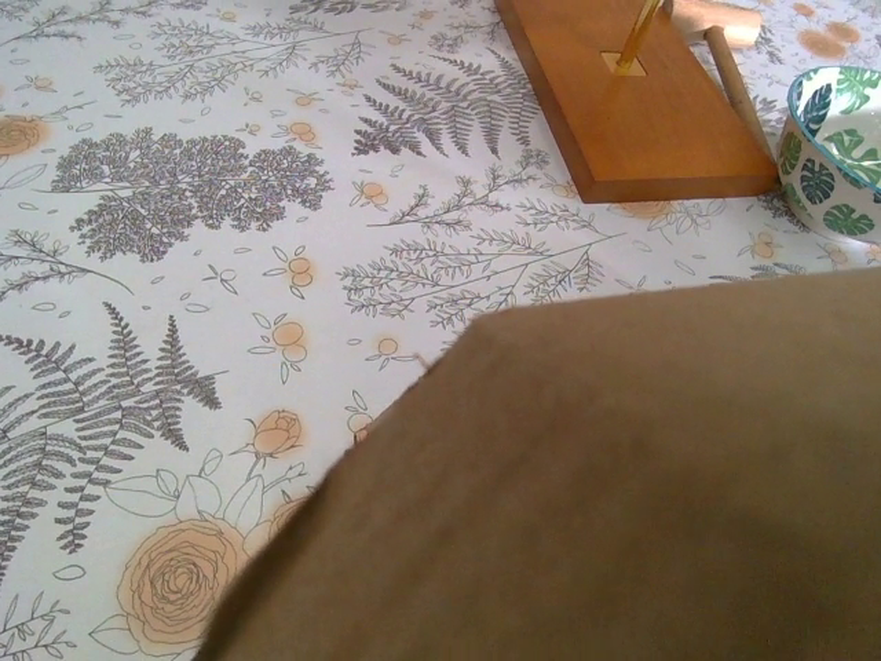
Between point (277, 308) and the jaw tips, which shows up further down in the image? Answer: the jaw tips
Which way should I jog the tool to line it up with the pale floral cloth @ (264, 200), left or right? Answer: left
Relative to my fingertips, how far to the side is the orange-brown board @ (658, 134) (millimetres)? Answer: 123 mm right
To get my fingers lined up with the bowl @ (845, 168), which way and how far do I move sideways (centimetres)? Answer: 19.4 cm right
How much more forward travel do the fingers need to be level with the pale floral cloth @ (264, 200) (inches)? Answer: around 7.9 in
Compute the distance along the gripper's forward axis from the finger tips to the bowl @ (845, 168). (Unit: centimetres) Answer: around 20.0 cm
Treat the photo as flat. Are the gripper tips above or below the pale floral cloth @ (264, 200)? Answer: below
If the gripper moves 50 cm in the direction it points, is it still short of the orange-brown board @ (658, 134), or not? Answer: no
